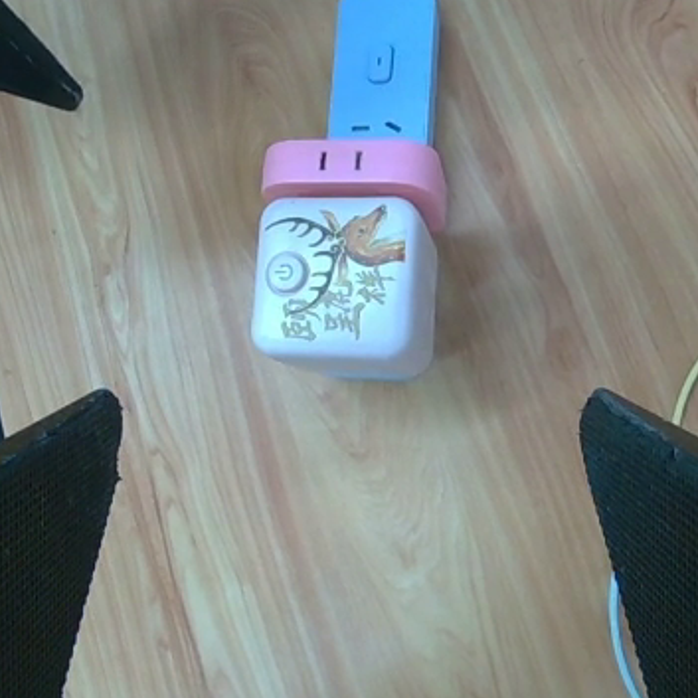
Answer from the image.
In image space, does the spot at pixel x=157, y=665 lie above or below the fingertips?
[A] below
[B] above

[A] below

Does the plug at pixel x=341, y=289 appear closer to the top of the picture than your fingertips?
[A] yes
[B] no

[A] yes

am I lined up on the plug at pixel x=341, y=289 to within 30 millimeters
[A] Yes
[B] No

[B] No

